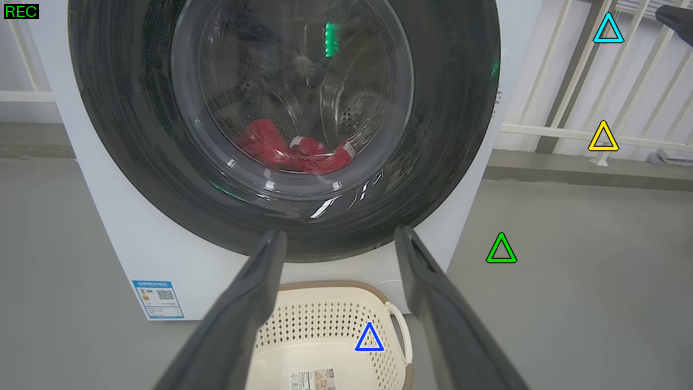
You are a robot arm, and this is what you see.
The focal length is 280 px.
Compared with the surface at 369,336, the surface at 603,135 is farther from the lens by 809 mm.
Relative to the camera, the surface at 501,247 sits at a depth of 858 mm.
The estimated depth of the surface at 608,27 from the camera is 1115 mm.
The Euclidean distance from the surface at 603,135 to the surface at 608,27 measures 507 mm.
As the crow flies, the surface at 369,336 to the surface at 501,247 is 550 mm.
